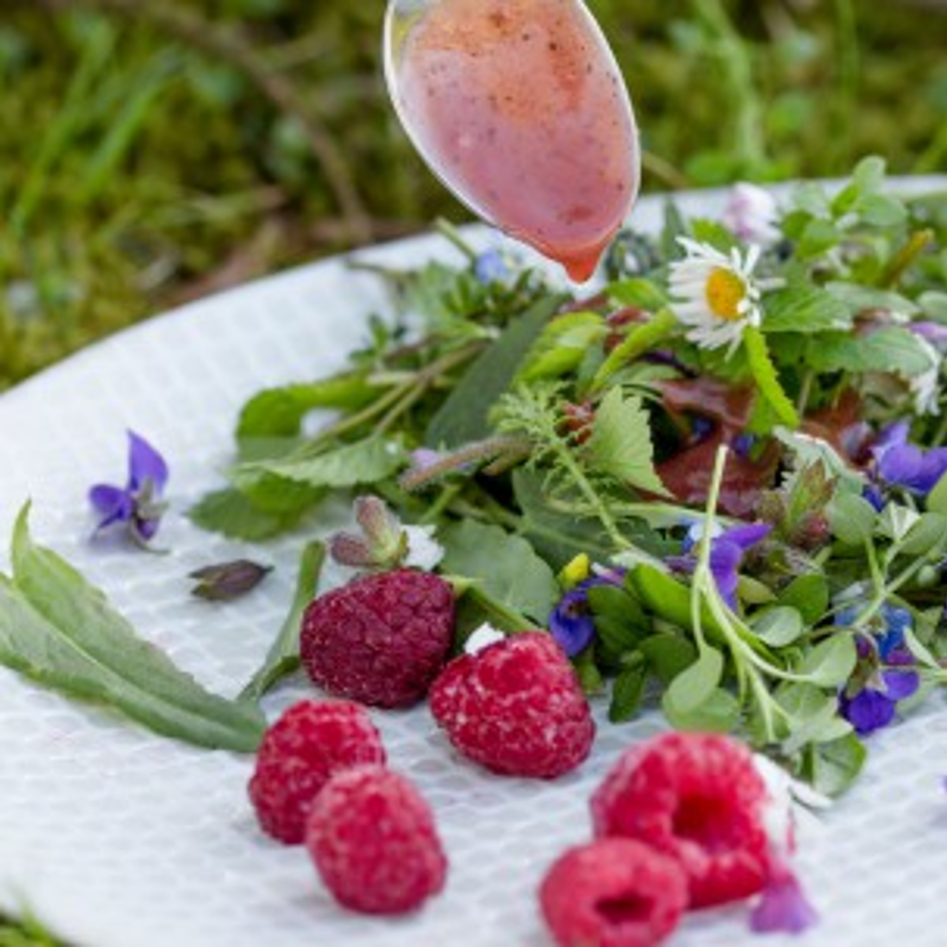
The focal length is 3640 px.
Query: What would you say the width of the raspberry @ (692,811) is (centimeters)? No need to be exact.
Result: 2
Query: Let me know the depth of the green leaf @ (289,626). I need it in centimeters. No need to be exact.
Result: 44
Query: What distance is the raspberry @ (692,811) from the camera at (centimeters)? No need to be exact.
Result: 39
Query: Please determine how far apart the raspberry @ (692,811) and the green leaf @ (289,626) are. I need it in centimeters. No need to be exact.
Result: 8
